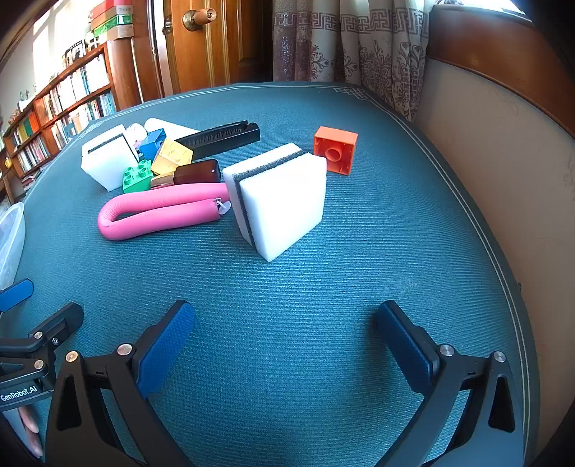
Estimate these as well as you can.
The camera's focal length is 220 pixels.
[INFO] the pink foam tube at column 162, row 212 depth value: 13.0 centimeters
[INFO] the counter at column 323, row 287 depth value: 11.5 centimeters
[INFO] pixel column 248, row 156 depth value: 19.2 centimeters
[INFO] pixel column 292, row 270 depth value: 12.2 centimeters
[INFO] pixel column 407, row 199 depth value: 15.8 centimeters
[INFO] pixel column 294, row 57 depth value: 45.6 centimeters
